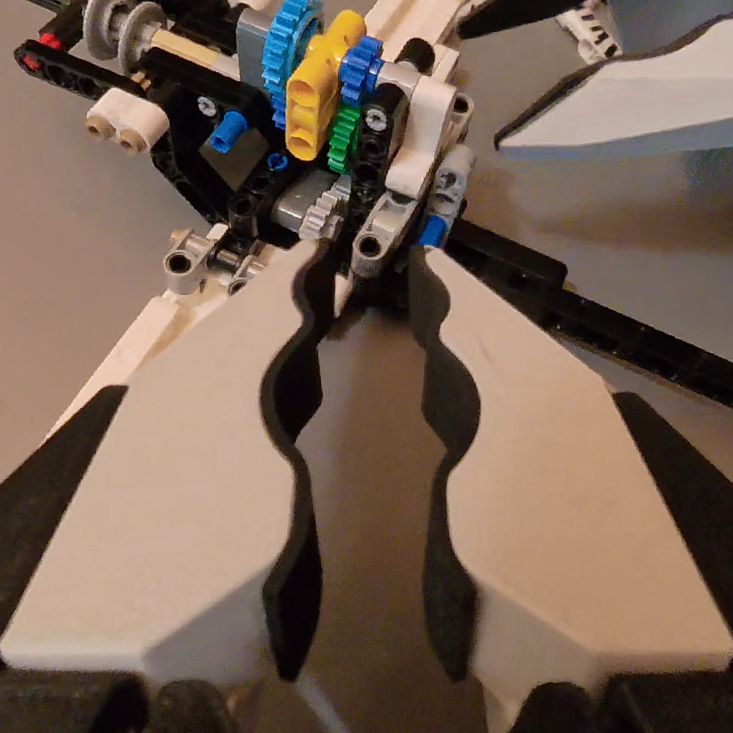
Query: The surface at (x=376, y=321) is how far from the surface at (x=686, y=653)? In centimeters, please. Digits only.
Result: 13.2
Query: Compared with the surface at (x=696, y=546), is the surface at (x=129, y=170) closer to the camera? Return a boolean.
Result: False
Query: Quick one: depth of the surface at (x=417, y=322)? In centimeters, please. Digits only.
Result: 12.7
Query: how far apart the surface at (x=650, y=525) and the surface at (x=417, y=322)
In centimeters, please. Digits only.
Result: 6.0
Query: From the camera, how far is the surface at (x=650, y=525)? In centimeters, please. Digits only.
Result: 7.7
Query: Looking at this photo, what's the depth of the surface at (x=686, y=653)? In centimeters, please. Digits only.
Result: 6.6
